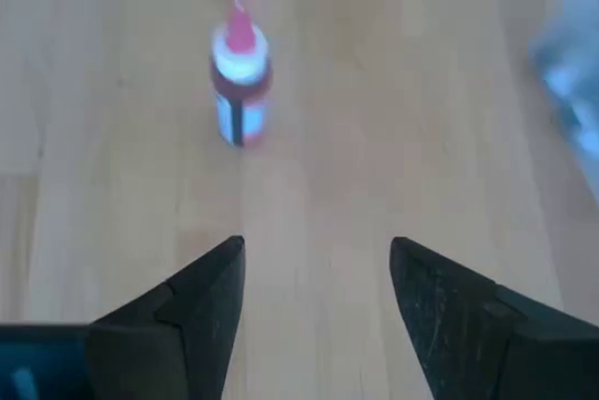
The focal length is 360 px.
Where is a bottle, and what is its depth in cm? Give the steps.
Position in the image: (241, 70)
Edge pixels: (211, 73), (271, 73)
Apparent size = 271 - 211 = 60 px
True size ≈ 3.2 cm
Depth = focal length * true size / apparent size = 360 * 3.2 / 60 = 19.2 cm
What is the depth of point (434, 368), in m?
0.078
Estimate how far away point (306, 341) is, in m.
0.237
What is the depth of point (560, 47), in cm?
28.9
